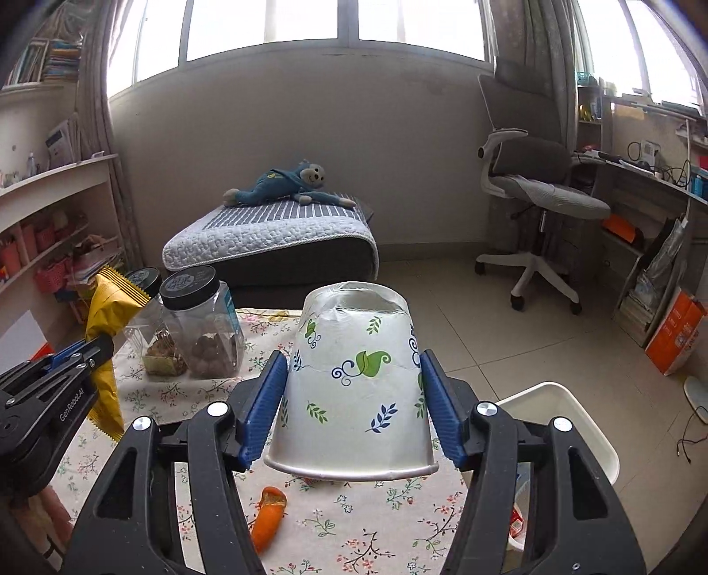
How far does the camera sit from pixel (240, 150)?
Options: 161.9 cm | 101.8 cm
101.8 cm
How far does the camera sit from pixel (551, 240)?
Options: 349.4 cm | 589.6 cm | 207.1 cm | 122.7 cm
122.7 cm
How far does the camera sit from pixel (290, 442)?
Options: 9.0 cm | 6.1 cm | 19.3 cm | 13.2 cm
9.0 cm
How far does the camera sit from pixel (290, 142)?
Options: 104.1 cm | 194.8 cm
104.1 cm
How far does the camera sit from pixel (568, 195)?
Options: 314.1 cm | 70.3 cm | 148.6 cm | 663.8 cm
70.3 cm
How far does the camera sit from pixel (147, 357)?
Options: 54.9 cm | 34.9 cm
34.9 cm
